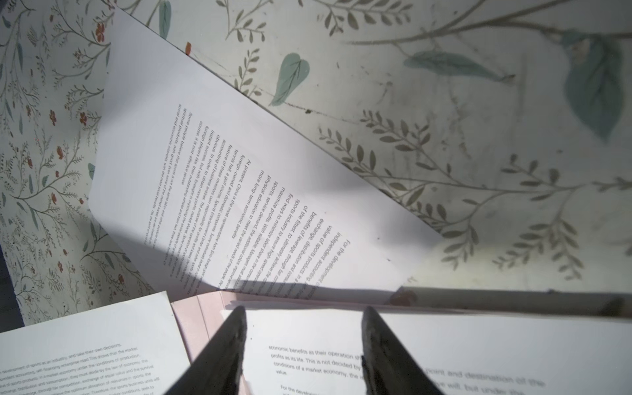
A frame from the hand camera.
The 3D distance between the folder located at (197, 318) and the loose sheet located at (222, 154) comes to 13.3 cm.
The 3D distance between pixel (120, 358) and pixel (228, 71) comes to 24.2 cm.
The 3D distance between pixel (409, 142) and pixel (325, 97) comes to 5.1 cm.
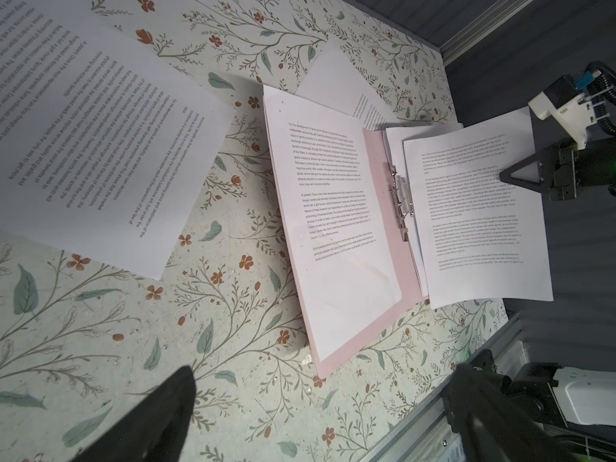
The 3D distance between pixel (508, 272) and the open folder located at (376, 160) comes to 29.1 cm.
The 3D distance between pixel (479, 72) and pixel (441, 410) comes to 79.6 cm.
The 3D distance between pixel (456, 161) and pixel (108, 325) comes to 53.2 cm.
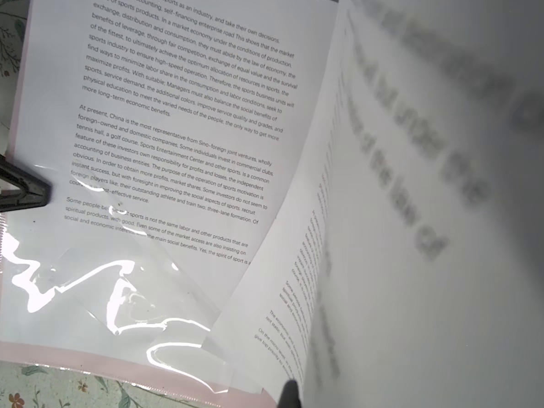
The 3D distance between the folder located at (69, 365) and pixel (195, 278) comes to 15.8 cm.
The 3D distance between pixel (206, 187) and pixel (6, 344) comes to 24.4 cm.
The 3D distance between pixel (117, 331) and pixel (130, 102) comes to 18.2 cm.
